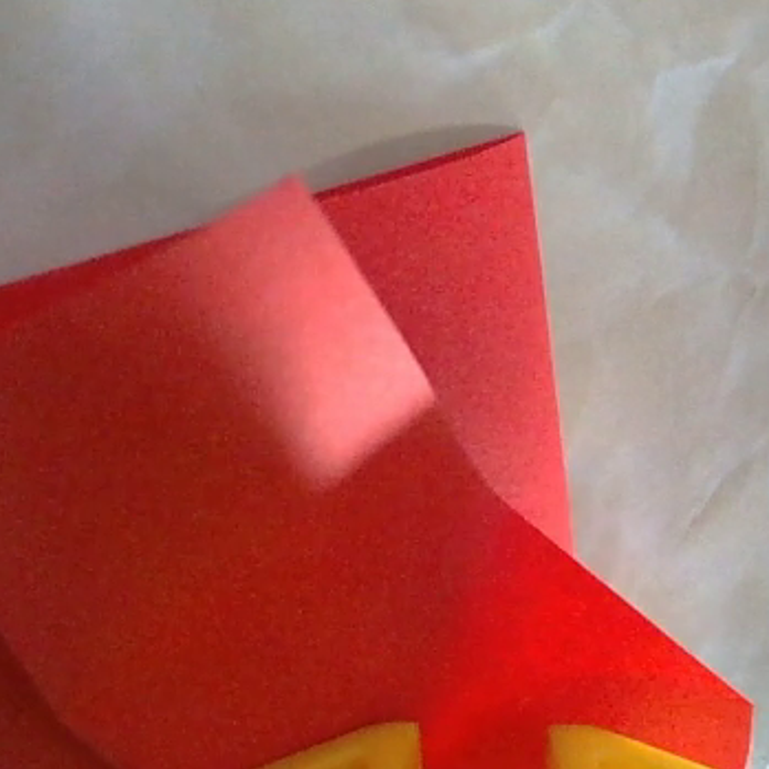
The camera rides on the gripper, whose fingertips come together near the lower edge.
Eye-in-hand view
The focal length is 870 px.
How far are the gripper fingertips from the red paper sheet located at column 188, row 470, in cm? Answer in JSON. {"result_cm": 4.8}
